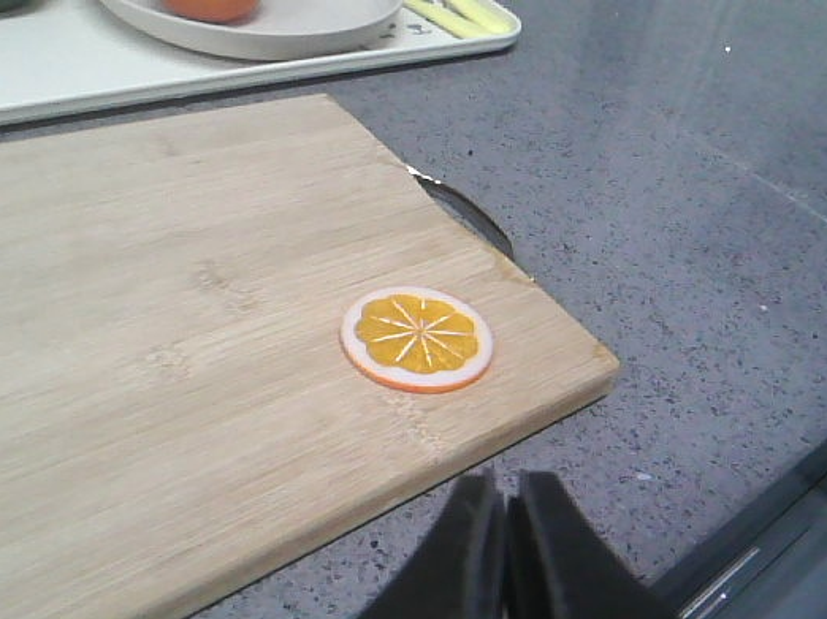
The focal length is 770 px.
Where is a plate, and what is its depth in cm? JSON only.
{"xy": [284, 38], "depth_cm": 44.9}
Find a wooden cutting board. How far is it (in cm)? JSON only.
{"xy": [192, 434], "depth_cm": 25.3}
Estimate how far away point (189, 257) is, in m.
0.315
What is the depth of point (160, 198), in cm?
33.8
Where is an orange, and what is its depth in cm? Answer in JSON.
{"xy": [414, 339], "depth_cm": 29.6}
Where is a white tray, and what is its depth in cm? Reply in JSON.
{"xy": [68, 56], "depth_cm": 43.7}
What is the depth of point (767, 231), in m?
0.443
